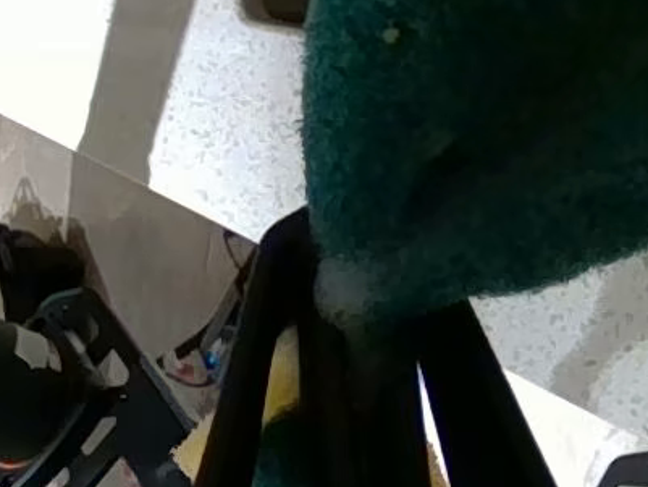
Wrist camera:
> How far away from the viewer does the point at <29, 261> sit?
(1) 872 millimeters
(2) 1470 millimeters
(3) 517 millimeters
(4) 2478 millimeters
(4)
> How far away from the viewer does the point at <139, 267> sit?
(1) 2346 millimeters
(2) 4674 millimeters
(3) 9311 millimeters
(1)
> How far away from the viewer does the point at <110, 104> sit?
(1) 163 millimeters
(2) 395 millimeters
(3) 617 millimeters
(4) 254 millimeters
(3)
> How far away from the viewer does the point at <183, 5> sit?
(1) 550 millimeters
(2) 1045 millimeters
(1)
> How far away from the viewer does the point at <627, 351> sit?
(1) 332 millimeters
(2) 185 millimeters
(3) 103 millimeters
(1)
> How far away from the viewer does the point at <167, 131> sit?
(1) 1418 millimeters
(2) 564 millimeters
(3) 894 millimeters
(2)
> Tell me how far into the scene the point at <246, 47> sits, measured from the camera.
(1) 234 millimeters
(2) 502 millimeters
(2)
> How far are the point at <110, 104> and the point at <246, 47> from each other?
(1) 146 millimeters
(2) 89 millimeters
(1)
